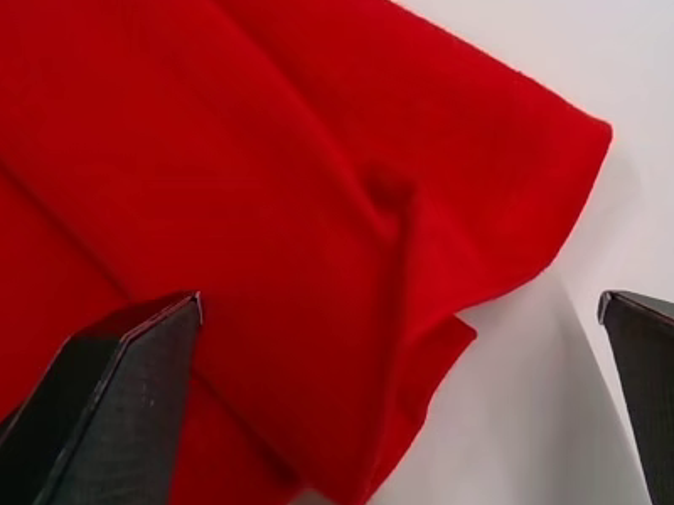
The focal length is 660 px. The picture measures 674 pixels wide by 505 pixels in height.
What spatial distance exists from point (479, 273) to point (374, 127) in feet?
0.105

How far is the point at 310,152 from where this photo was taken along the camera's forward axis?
0.111m

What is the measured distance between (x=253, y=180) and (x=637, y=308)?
63 millimetres

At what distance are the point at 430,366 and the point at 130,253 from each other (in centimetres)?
5.1

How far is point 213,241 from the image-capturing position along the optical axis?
10.8cm

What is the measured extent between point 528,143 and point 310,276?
0.044 m

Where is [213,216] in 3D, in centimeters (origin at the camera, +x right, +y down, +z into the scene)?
(-2.0, -0.6, 10.9)

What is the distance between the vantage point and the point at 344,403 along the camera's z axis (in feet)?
0.311

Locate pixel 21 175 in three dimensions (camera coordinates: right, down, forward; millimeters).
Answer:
(-54, -13, 115)

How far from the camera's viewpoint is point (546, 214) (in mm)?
108

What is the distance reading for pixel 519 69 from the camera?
0.131 metres

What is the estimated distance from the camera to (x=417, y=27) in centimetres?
12.8

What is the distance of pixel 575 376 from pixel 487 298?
21 millimetres

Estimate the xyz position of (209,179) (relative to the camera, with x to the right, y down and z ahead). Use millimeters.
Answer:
(-21, -12, 111)

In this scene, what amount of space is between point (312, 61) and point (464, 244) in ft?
0.146

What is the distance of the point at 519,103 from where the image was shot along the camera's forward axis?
115 mm

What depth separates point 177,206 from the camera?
0.110 metres

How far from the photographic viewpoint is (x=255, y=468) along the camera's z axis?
0.098m
